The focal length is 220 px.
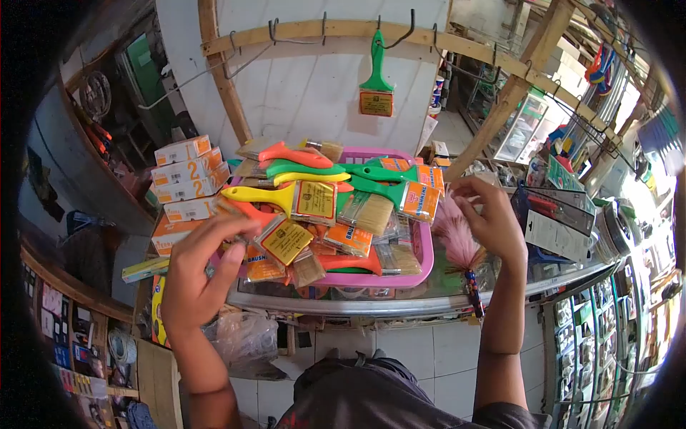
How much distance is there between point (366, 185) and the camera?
0.394 meters

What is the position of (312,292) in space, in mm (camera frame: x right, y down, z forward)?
(-117, 204, 582)

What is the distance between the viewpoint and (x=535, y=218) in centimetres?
44.6

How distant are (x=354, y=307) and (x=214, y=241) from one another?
35.1 cm

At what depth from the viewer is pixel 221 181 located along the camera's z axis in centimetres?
55.8

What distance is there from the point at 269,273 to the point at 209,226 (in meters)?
0.156

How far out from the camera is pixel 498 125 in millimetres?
487

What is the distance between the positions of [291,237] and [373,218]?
0.433 feet

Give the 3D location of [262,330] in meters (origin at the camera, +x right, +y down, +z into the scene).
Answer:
(-0.302, 0.364, 0.609)

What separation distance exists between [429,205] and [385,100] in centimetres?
23.8

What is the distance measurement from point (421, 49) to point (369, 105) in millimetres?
179

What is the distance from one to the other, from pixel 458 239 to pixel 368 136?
361mm

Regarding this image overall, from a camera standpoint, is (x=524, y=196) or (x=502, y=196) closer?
(x=502, y=196)

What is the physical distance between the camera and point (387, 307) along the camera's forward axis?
1.456ft

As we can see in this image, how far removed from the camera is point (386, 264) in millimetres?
337

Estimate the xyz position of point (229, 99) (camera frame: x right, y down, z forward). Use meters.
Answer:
(-0.318, -0.302, 0.428)

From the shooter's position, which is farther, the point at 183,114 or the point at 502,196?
the point at 183,114

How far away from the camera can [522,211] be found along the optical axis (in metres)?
0.542

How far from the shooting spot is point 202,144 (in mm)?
484

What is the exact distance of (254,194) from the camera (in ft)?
1.078
